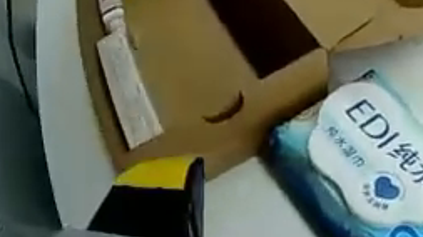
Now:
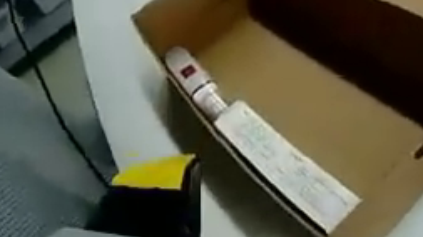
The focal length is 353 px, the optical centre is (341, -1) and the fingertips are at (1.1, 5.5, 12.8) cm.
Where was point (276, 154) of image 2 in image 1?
[126, 79]
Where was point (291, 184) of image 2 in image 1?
[126, 105]
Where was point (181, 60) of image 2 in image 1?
out of view
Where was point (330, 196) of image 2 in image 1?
[145, 123]
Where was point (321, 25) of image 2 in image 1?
out of view
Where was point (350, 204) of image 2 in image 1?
[153, 134]
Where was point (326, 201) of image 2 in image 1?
[141, 126]
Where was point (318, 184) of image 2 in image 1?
[142, 112]
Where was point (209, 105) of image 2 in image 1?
[110, 27]
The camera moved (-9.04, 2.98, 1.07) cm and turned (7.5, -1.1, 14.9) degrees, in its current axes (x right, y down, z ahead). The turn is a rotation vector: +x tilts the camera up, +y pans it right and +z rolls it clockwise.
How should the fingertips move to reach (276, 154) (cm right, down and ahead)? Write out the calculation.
In image 1: (126, 79)
Lens distortion: too large to triangulate
Depth ~ 20.2 cm
Right of the camera ~ -4.0 cm
Down from the camera ~ 9.6 cm
From the fingertips = (right, down, depth) - fingertips = (-4.0, 9.6, 20.2) - (1.1, 5.5, 12.8) = (-5.1, 4.1, 7.4) cm
If I closed now, would that point be between the fingertips? no
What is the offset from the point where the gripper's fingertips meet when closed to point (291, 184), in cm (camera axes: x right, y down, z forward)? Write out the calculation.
In image 1: (126, 105)
Lens distortion: too large to triangulate
Depth ~ 18.3 cm
Right of the camera ~ -2.9 cm
Down from the camera ~ 10.7 cm
From the fingertips = (right, down, depth) - fingertips = (-2.9, 10.7, 18.3) - (1.1, 5.5, 12.8) = (-4.0, 5.2, 5.5) cm
If I closed now, would that point be between the fingertips? no
